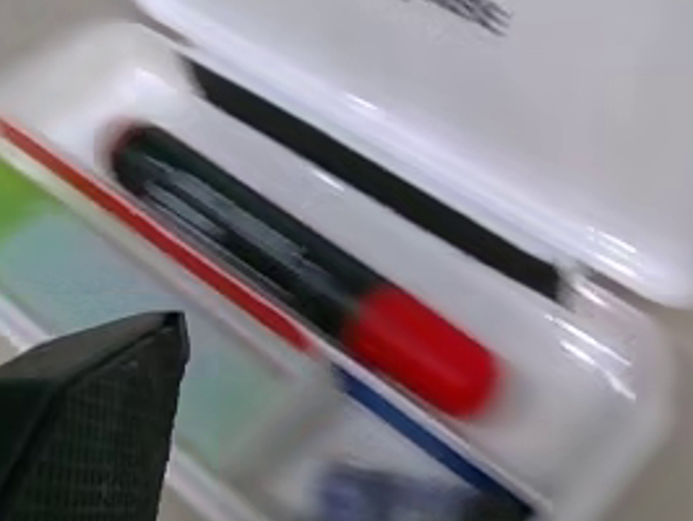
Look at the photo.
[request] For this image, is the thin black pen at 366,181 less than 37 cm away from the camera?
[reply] yes
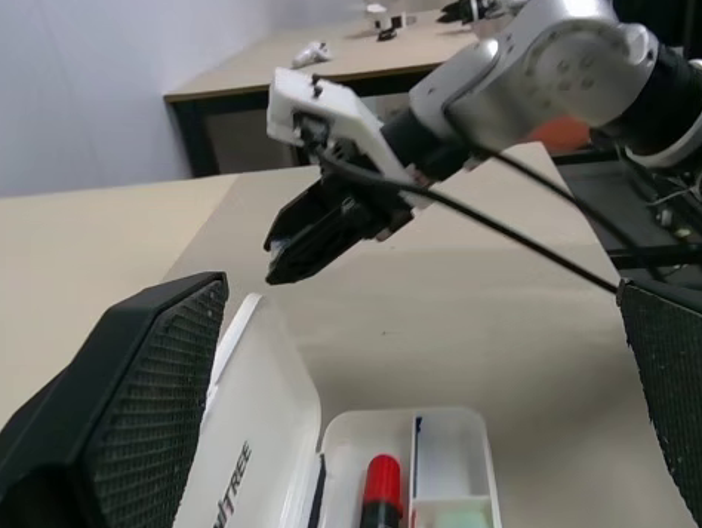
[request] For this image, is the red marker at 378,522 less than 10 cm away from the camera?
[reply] no
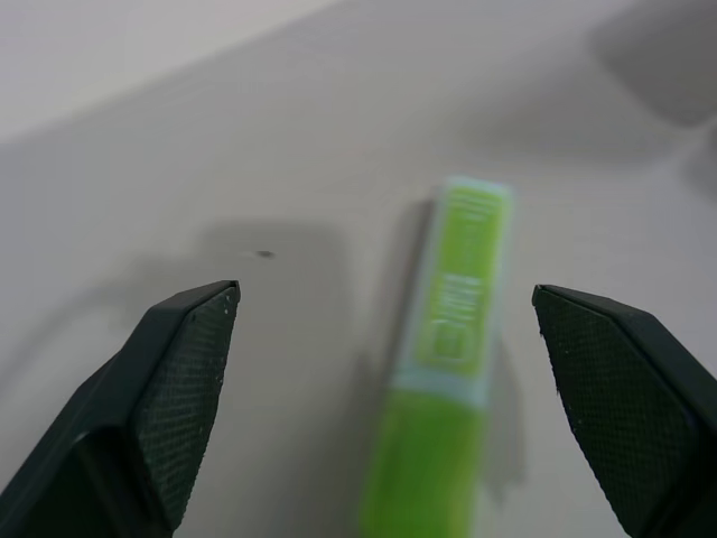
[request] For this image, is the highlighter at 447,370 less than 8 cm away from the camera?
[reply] no
